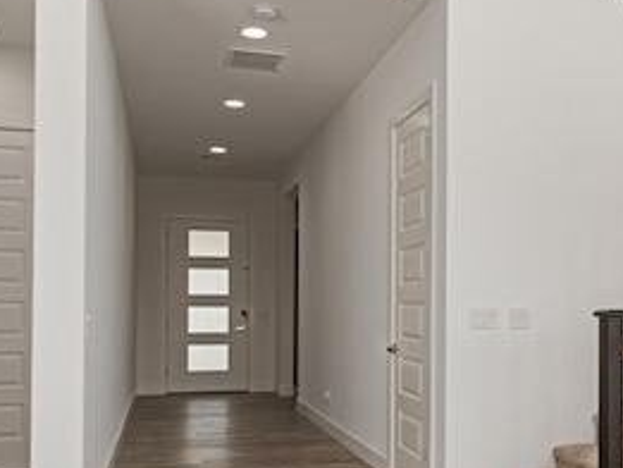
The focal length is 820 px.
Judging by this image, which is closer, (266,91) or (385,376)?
(385,376)

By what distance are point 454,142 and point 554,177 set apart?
0.63 meters

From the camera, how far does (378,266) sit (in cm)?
571

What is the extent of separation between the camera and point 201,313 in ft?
34.6

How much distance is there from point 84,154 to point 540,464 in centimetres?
286

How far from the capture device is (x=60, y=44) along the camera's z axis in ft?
13.1

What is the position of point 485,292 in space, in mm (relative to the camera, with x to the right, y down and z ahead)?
(947, 316, 4309)

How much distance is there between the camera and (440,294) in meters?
4.36

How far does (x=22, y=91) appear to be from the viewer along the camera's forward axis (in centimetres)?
577

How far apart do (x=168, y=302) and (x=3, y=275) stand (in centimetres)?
479

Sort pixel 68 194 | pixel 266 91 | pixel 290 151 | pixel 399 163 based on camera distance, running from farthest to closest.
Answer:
pixel 290 151 > pixel 266 91 > pixel 399 163 > pixel 68 194

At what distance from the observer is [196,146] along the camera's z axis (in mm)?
8751

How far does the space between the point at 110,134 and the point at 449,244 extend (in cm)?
239

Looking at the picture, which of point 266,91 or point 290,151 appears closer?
point 266,91

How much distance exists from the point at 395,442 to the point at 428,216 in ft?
5.20

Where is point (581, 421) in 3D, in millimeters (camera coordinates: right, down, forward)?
(1522, 1055, 4427)

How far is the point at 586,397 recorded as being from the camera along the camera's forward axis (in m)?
4.43

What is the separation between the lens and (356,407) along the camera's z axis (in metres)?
6.30

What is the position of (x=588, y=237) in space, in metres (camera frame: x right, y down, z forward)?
(1.58, 0.02, 4.47)

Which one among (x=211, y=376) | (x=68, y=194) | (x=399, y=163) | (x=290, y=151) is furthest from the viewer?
(x=211, y=376)

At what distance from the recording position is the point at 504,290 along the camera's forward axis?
4339mm

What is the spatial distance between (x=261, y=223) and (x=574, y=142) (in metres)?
6.62

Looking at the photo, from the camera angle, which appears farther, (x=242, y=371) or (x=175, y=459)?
(x=242, y=371)
